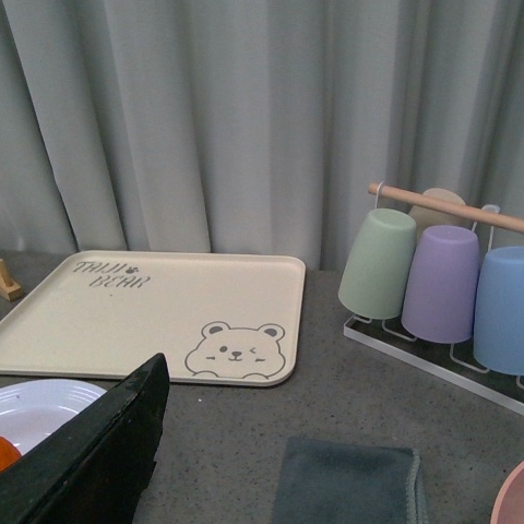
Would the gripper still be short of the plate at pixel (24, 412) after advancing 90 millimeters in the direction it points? Yes
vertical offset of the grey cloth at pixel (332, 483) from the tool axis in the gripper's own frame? 271 millimeters down
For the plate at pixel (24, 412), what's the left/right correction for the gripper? 278 millimeters left
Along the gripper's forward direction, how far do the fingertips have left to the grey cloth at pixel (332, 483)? 149 millimeters
